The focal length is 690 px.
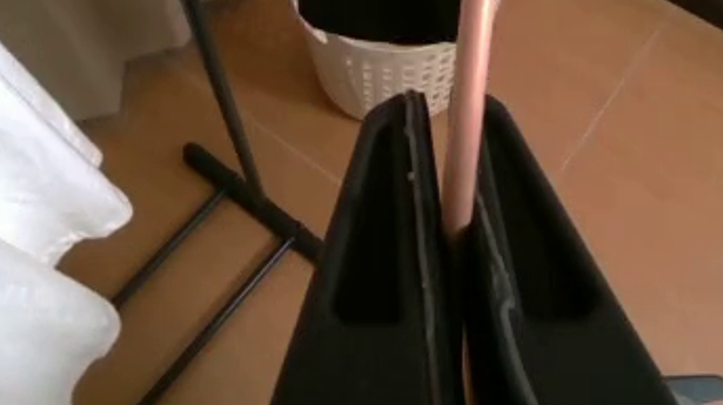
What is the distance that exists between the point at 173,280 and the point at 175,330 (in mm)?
94

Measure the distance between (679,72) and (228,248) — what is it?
1037 millimetres

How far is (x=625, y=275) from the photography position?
127.8 cm

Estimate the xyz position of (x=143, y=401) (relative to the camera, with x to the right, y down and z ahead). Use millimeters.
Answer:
(-365, 334, 1194)

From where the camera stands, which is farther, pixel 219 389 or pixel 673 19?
pixel 673 19

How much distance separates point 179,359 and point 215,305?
4.43 inches

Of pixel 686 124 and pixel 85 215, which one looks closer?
pixel 85 215

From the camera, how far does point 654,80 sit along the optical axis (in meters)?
1.46

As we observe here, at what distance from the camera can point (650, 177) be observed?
1.36 meters

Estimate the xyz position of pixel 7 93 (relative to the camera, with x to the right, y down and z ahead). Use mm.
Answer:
(-340, -106, 660)

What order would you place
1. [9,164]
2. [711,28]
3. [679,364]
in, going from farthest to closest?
1. [711,28]
2. [679,364]
3. [9,164]

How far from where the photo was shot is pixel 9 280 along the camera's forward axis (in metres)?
0.65

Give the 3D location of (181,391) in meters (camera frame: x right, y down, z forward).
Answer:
(-0.307, 0.323, 1.217)

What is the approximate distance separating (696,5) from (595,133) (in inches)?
15.76

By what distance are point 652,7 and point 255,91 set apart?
0.94 m

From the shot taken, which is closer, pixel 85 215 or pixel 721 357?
pixel 85 215

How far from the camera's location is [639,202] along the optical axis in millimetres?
1342

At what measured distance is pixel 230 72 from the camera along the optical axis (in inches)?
57.70

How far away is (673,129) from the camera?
140.7cm

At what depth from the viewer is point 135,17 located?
1.33m

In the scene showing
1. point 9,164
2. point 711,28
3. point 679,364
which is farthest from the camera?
point 711,28

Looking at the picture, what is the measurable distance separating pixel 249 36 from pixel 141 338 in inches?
26.57

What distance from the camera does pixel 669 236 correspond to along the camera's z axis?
1311mm
